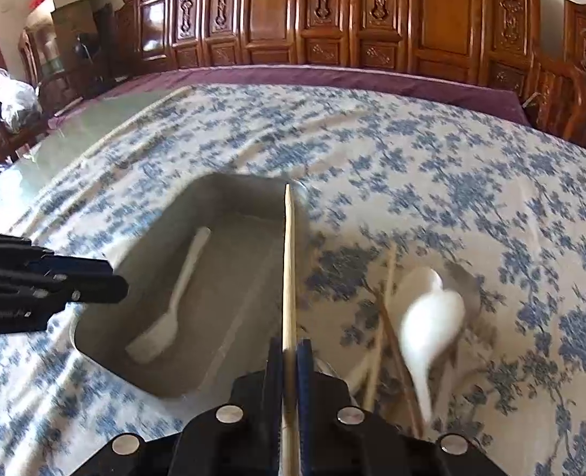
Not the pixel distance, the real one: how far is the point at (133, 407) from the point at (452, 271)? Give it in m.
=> They're about 0.285 m apart.
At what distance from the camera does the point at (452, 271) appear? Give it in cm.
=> Estimated at 26.8 cm.
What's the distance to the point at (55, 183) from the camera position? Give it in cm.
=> The point at (55, 183) sits about 49.3 cm away.
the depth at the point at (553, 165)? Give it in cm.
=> I'd estimate 39.6 cm.
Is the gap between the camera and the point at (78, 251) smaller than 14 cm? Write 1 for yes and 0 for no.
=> 0
